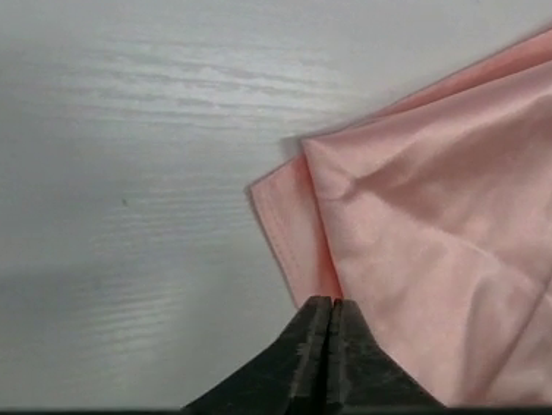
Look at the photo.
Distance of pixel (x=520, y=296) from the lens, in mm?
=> 312 mm
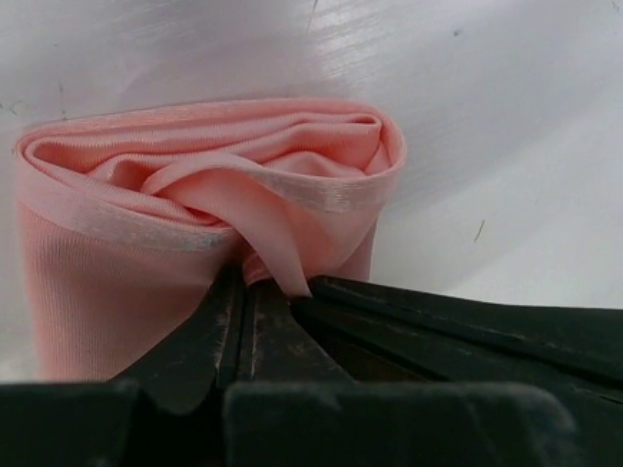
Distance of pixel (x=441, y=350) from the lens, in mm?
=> 101 mm
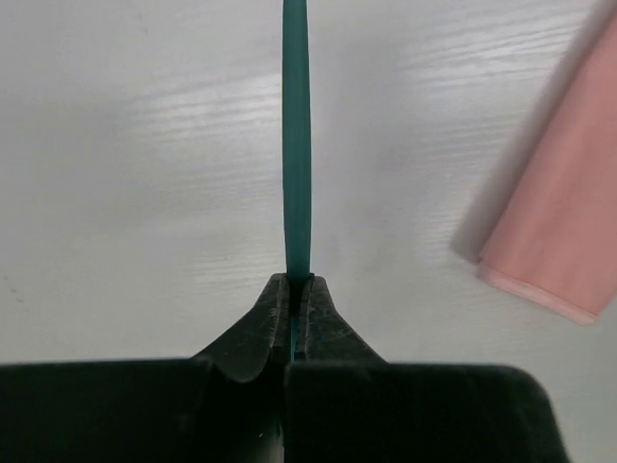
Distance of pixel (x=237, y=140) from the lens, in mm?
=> 219 mm
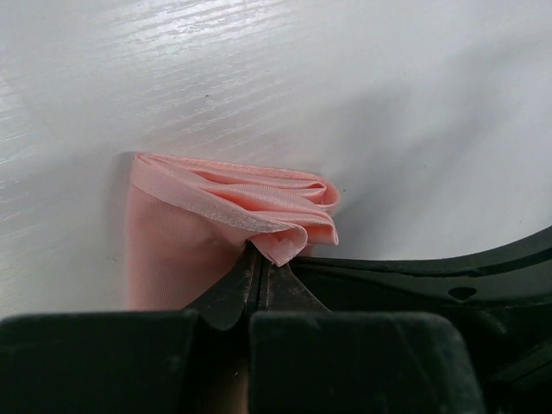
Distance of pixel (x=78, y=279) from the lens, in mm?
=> 118 mm
